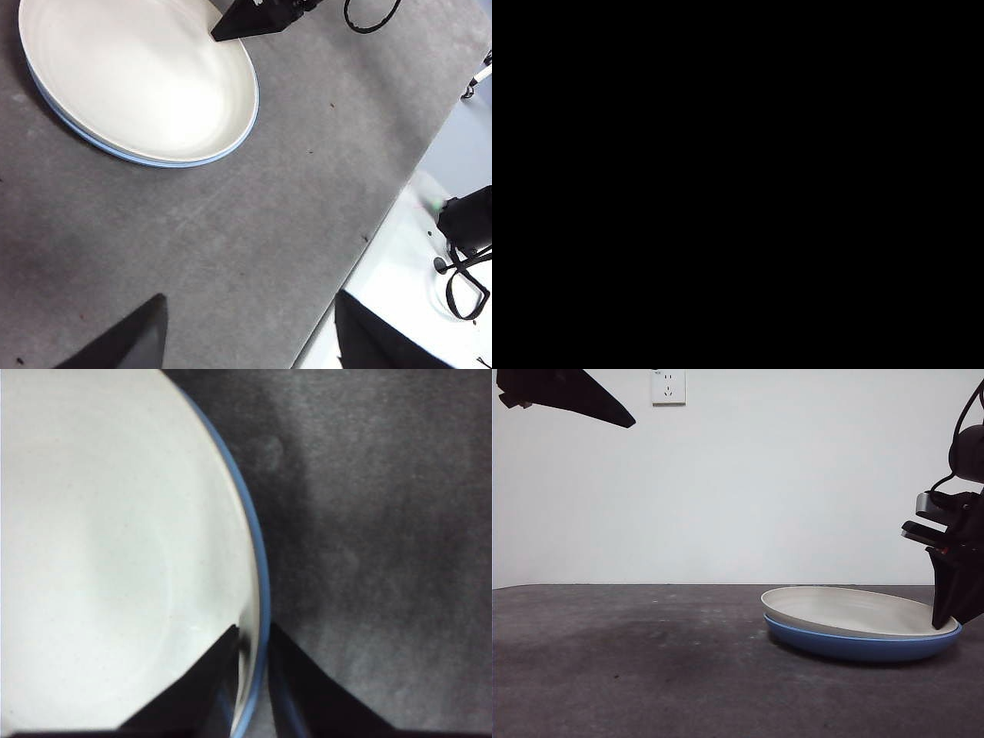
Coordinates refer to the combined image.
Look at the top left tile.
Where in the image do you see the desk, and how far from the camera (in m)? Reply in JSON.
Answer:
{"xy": [180, 249], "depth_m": 0.342}

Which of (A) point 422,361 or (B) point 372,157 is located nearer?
(A) point 422,361

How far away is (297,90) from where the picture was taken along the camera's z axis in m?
0.483

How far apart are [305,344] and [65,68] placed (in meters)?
0.301

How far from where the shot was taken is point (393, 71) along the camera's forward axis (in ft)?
1.927

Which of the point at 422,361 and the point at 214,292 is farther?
the point at 214,292

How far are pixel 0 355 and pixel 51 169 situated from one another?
5.10 inches

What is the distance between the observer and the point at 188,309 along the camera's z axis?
1.065 feet

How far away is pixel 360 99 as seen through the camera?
528 mm

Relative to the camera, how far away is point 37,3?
35.0 centimetres

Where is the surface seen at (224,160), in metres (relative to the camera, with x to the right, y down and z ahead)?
(-0.020, -0.023, 0.399)

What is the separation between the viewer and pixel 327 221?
42.5 centimetres

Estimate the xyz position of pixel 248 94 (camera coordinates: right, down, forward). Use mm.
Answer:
(3, -89, 424)

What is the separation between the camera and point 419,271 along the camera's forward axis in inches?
18.04

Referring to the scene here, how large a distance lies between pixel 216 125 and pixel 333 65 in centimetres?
20.3

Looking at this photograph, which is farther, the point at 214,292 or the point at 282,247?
the point at 282,247

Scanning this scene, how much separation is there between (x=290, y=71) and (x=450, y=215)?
0.845 feet

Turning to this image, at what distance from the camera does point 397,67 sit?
596 mm
